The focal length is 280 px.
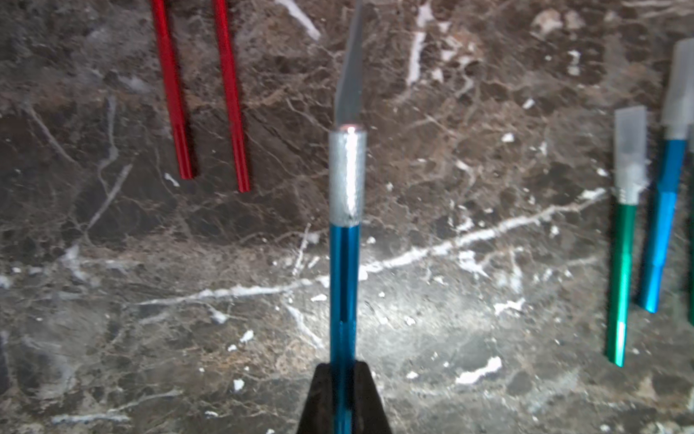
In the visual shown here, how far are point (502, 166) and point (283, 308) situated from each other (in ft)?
0.491

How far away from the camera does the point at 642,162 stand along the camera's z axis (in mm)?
158

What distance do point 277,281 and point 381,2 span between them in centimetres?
15.5

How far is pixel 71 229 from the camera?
0.521 ft

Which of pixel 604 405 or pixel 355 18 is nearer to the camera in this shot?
pixel 355 18

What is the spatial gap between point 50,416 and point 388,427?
23.2 cm

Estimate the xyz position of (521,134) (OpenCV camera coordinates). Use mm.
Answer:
(99, -44, 163)

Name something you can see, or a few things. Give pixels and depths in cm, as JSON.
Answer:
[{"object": "blue carving knife", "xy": [344, 278], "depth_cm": 7.1}]

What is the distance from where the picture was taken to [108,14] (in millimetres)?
145

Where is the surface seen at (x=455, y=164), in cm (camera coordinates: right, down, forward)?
(6.2, -2.8, 16.4)

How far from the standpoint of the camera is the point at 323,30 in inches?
5.94

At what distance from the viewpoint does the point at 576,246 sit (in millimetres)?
174

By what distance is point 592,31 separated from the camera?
0.516 feet

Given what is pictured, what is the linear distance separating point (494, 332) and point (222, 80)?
21.1cm

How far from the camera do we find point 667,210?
16.5cm

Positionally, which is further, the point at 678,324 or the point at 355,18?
the point at 678,324

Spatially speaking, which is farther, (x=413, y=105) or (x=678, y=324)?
(x=678, y=324)

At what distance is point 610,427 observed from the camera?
0.192 meters
